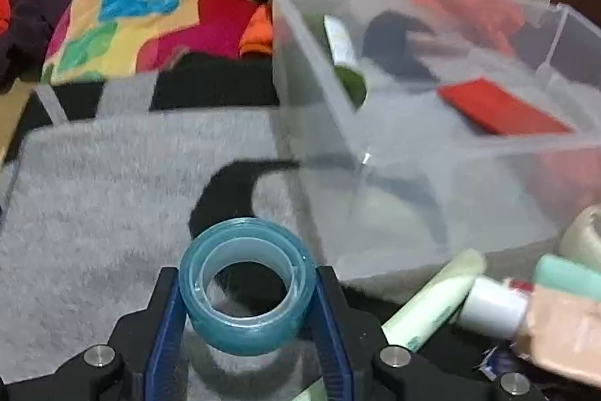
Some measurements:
**Looking at this image, is the teal tape roll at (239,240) narrow enough for a gripper whose fingers open to 3 in? Return a boolean.**
true

**Left or right: which way does the beige cosmetic tube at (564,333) travel to reach the teal tape roll in this shot?**
left

